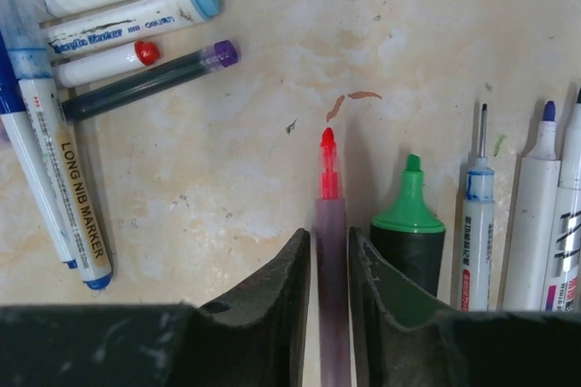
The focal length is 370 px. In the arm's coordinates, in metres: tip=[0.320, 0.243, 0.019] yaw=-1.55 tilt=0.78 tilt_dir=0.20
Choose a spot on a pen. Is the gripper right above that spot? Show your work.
Pen: at (17, 20)
Spot straight below the gripper: (330, 235)
Offset right in the image ≈ -0.115 m
Offset up in the image ≈ 0.081 m
Image right, in the arm's axes = (cos(yaw), sin(yaw)) = (cos(-1.55), sin(-1.55)) = (0.021, -1.000)
Image up, in the arm's axes = (-sin(yaw), cos(yaw)) = (1.000, 0.021)
Move = offset right * image right + offset up * image up = -0.115 * (0.021, -1.000) + 0.081 * (1.000, 0.021) = (0.079, 0.117) m
Goal = tip + move = (0.320, 0.243) + (0.079, 0.117) = (0.399, 0.360) m
Distance to move = sqrt(0.079^2 + 0.117^2) = 0.141 m
Lined up (within 0.02 m)? 0.141 >= 0.02, so no
